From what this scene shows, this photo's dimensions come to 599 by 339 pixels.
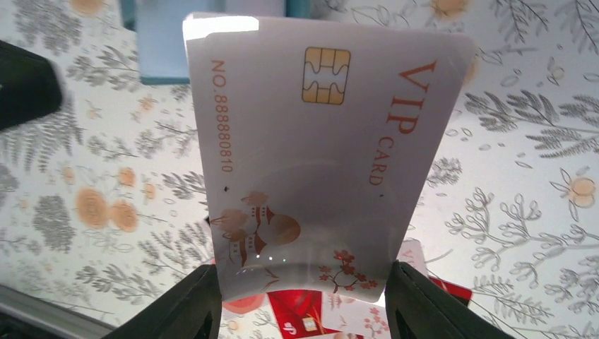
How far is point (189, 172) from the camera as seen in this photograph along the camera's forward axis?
0.829 ft

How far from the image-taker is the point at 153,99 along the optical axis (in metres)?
0.252

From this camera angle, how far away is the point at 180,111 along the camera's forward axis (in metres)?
0.246

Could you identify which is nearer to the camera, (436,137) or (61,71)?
(436,137)

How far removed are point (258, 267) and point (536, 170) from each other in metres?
0.180

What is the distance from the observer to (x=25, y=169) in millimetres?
311

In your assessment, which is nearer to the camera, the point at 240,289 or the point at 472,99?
the point at 240,289

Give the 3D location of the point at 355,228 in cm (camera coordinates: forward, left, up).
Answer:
(8.3, -1.5, -1.5)

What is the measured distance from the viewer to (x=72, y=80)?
27.5cm

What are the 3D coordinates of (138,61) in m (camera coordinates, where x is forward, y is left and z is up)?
(0.230, 0.124, 0.085)

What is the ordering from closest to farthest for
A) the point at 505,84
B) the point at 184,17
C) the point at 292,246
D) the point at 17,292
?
the point at 292,246 < the point at 505,84 < the point at 184,17 < the point at 17,292

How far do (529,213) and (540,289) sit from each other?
0.050 meters

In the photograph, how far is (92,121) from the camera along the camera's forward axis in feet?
0.902

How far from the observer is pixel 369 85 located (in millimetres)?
61

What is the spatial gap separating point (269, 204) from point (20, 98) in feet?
0.261

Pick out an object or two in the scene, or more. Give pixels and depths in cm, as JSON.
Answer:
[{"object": "white VIP card", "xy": [317, 155], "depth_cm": 7.1}, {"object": "holder", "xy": [163, 51], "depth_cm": 22.5}]

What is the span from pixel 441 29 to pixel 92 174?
0.314 m

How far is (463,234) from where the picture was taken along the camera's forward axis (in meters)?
0.198
